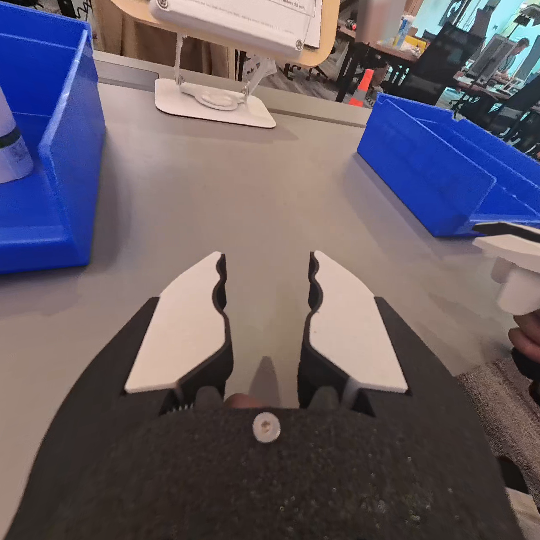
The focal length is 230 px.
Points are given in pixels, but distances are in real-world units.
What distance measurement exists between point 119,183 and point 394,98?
0.50 metres

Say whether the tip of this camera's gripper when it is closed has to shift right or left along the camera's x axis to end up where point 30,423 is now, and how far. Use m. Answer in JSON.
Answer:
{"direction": "left", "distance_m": 0.133}

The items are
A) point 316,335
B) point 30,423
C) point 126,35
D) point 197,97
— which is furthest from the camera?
point 126,35

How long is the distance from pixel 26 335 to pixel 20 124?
293 mm

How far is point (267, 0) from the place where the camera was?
32.2 centimetres

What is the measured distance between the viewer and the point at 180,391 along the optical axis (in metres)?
0.06

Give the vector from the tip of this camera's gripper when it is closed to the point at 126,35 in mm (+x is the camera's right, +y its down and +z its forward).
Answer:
(-603, -982, 812)

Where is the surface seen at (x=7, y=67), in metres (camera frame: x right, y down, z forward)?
(-0.302, -0.233, 0.261)

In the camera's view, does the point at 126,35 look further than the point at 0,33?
Yes

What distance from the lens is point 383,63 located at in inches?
100.30

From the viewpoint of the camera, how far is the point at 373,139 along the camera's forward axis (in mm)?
440

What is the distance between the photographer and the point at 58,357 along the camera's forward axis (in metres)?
0.15

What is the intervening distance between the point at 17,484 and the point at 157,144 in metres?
0.36

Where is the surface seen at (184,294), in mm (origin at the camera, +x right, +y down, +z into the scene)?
(-35, 10, 92)

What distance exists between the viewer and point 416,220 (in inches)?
14.64

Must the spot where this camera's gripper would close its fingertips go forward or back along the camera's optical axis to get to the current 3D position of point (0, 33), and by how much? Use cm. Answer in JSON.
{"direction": "forward", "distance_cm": 9.9}

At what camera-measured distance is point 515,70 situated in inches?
125.44

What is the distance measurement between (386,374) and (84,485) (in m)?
0.07

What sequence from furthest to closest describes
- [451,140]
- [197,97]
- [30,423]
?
[451,140]
[197,97]
[30,423]

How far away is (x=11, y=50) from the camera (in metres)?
0.25

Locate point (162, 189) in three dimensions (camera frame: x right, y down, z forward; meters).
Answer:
(-0.129, -0.096, 0.272)

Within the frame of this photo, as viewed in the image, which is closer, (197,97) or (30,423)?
(30,423)

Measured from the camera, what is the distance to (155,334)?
0.07 metres

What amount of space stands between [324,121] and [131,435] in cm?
67.7

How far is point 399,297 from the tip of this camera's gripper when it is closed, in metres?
0.19

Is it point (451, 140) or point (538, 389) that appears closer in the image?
point (538, 389)

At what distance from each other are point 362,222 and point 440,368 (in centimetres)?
29.6
